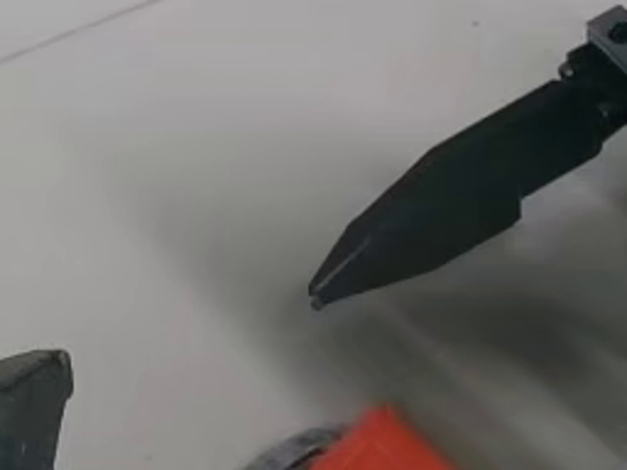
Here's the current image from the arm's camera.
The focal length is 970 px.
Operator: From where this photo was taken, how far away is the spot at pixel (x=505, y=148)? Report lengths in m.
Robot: About 0.200m
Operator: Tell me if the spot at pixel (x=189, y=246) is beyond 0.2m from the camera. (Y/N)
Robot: Y
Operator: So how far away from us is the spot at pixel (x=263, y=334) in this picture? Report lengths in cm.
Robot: About 22.1cm
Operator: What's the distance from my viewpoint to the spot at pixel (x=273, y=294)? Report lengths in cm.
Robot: About 22.9cm
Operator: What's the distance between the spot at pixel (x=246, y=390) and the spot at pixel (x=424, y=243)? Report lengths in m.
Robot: About 0.050m
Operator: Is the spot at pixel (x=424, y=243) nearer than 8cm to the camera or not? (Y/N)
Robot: N
